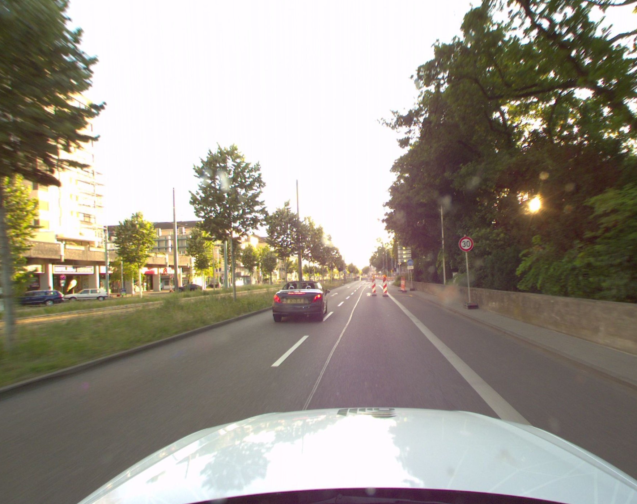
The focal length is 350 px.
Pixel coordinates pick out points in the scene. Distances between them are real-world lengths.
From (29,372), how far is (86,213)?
72.3 m

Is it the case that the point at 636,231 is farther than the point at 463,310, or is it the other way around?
the point at 463,310

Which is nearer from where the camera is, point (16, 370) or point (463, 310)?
point (16, 370)

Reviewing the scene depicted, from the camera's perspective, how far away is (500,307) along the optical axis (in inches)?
433

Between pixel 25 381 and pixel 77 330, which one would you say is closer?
pixel 25 381

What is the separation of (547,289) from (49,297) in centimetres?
4245

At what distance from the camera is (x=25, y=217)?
18940 mm

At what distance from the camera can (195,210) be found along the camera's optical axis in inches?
632

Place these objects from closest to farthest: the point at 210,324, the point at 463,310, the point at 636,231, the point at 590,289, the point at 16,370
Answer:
the point at 16,370, the point at 636,231, the point at 590,289, the point at 210,324, the point at 463,310

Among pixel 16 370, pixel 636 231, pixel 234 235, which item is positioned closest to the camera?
pixel 16 370

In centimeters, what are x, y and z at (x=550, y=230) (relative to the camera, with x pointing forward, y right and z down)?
(905, 647, -61)

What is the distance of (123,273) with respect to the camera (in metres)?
48.8

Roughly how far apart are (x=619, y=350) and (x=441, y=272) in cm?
2250

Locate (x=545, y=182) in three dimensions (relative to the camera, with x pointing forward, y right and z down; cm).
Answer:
(952, 658, -198)

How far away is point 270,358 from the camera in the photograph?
662 centimetres

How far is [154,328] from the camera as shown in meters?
8.87

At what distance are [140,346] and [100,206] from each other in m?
72.3

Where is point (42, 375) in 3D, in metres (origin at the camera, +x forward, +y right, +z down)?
(5.54, -3.95, 1.79)

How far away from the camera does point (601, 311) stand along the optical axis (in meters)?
5.88

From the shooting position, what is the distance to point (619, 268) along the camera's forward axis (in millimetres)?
6638

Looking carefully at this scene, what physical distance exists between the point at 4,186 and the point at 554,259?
1211 cm

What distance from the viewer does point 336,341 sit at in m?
8.00

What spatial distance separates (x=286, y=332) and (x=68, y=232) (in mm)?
63851
